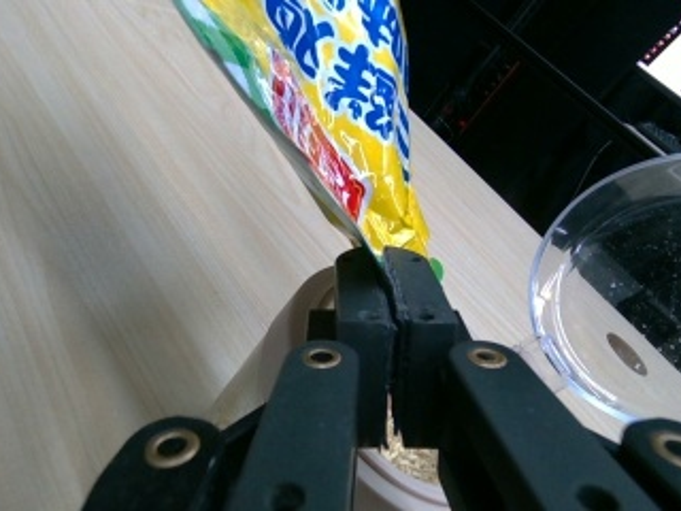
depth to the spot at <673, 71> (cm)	149
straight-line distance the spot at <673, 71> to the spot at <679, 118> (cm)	17
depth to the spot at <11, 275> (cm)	19
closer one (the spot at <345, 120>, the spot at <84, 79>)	spot at <345, 120>
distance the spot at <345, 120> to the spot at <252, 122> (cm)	28
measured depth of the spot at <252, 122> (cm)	38
